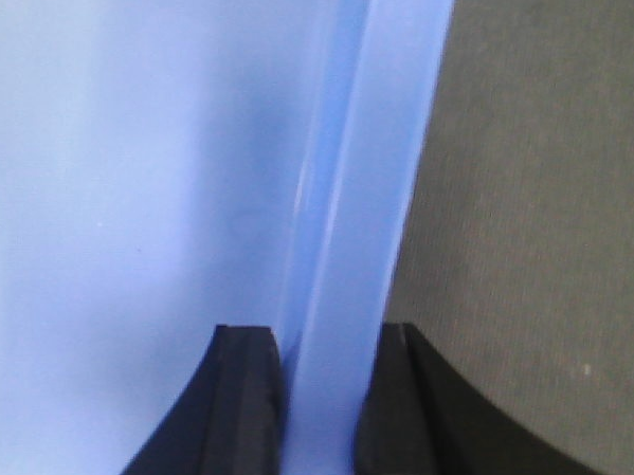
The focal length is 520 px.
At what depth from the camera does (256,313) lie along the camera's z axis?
17.5 cm

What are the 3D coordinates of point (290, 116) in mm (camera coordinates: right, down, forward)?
(-9, -40, 173)

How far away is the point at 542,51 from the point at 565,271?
4.47 inches

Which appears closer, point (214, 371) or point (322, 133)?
point (214, 371)

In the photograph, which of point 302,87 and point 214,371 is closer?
point 214,371

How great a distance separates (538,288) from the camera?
26.6 centimetres

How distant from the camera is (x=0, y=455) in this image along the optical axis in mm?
169

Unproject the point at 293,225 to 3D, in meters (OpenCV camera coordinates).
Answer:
(-0.008, -0.004, 0.171)

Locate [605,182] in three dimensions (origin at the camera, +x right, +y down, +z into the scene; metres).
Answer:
(0.149, -0.029, 0.273)

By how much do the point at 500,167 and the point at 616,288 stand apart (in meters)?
0.081

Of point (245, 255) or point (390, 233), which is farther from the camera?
point (245, 255)

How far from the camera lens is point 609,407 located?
274 millimetres

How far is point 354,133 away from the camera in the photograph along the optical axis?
0.093 meters

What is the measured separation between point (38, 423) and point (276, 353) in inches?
4.47

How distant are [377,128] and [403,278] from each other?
0.580 ft

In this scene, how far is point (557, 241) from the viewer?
269 mm

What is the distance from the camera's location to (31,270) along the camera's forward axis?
166 millimetres

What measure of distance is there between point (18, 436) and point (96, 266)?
60mm

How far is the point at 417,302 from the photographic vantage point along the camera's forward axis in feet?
0.883

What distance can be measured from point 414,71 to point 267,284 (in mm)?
101

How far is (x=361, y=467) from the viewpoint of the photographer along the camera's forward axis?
0.256ft
